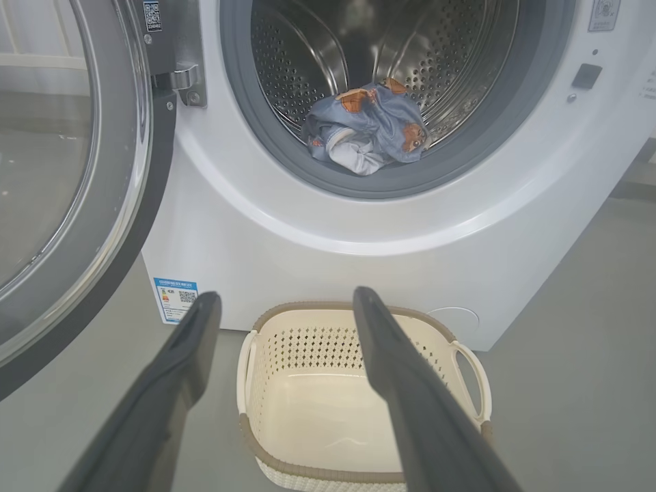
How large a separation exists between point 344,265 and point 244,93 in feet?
0.837

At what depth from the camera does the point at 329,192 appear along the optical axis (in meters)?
0.424

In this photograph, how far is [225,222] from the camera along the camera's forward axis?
1.390ft

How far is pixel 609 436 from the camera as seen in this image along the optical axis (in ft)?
1.747

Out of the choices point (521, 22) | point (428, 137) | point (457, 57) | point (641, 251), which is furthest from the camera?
point (641, 251)

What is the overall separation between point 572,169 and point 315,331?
384mm

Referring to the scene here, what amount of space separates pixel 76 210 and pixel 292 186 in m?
0.240

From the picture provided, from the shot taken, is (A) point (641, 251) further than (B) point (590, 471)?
Yes

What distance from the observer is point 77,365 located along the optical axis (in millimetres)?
491

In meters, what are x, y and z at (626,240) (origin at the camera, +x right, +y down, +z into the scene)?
(0.846, -0.017, 0.993)

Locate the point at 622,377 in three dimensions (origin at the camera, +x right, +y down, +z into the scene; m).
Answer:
(0.521, 0.233, 0.622)

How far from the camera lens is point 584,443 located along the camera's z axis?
0.519 metres

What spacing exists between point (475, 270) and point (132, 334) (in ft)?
1.821

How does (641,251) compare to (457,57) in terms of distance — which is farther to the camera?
(641,251)

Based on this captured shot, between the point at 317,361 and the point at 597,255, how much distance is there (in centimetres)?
82.2

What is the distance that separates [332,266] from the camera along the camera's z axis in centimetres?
47.6

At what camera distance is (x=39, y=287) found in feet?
0.655

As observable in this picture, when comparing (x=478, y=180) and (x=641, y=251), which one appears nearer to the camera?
(x=478, y=180)

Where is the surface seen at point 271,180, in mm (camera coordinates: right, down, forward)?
(-68, -81, 408)

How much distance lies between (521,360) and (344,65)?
638 millimetres

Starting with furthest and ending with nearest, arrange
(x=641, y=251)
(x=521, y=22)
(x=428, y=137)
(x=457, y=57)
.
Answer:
(x=641, y=251) > (x=457, y=57) > (x=428, y=137) > (x=521, y=22)

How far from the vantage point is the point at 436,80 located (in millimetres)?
670

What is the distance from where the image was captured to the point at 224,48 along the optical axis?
31.5 cm
